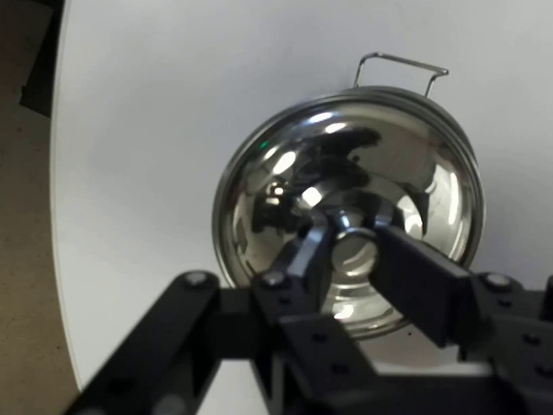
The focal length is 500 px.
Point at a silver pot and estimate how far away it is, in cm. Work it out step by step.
Position in the image: (369, 139)
Edges: (223, 176), (473, 154)
Span in pixels = √((473 - 223)² + (176 - 154)²) = 251 px
Actual span ≈ 8.8 cm
Depth = focal length × actual span / span in pixels = 500 × 8.8 / 251 = 17.5 cm
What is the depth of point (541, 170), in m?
0.26
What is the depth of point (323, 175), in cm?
17.4
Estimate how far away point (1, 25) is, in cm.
95.5
